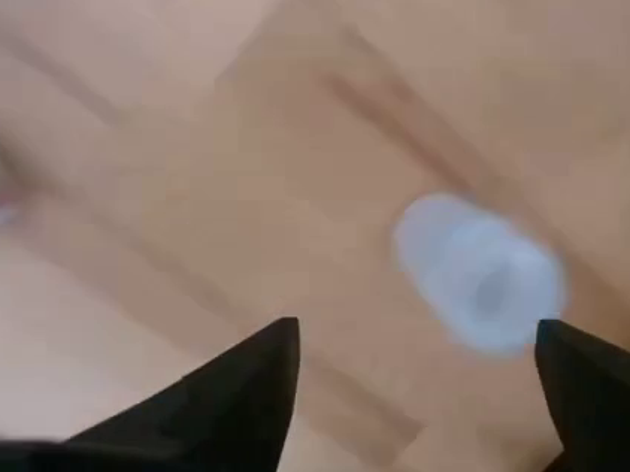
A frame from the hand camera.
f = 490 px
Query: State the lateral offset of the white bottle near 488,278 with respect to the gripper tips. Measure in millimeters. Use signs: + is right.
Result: 32
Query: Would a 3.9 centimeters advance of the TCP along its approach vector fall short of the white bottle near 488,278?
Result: Yes.
